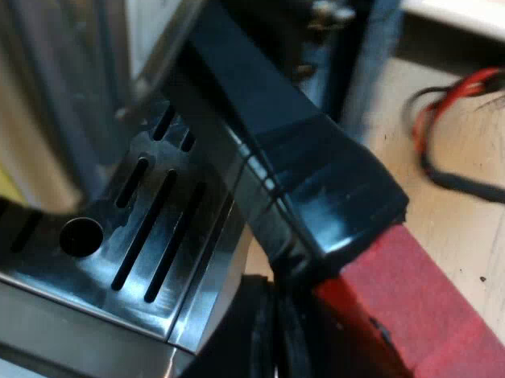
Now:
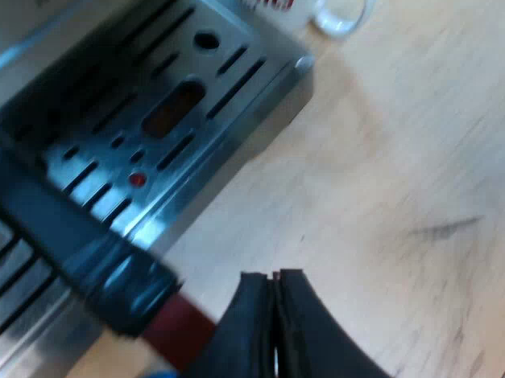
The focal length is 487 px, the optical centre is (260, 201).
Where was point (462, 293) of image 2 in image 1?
out of view
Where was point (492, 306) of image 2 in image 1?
out of view
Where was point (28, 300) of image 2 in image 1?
[173, 235]
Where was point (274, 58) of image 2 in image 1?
out of view
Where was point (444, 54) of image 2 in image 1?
out of view
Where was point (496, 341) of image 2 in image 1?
out of view
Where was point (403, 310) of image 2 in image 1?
[498, 174]
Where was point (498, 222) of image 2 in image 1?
out of view
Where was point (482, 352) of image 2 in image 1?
out of view
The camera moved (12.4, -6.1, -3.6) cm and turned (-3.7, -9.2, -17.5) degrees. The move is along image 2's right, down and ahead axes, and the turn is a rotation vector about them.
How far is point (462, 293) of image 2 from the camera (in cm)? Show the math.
In image 1: out of view, so can't triangulate
Estimated depth ≈ 37.4 cm
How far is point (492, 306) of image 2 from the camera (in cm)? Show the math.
In image 1: out of view, so can't triangulate
Estimated depth ≈ 37.4 cm
